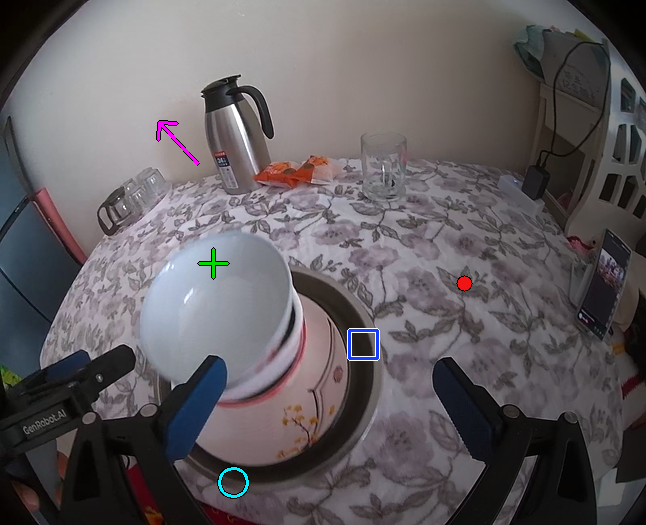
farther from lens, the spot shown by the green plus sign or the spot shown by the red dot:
The spot shown by the red dot.
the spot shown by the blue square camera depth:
8.3 inches.
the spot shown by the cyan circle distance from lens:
5.6 inches.
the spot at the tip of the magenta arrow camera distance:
19.6 inches.
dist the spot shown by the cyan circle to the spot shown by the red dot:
13.5 inches.
